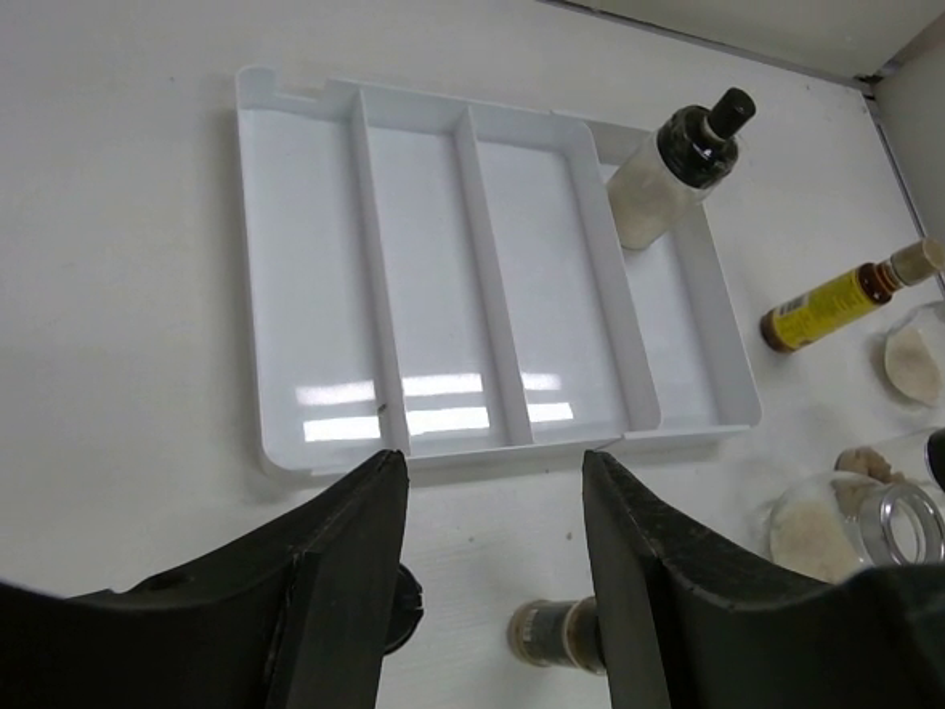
**Question:** Quick one: fingertip distance to the slim bottle at (868, 287)? [cm]
**Answer:** 44.9

**Question:** Relative to the gripper, how far over to the left or right is the white tray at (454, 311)? [cm] Positive means left.
**Answer:** 3.7

**Question:** Tell me how far into the scene the white tray sits, measured from the camera. [cm]
**Answer:** 43.9

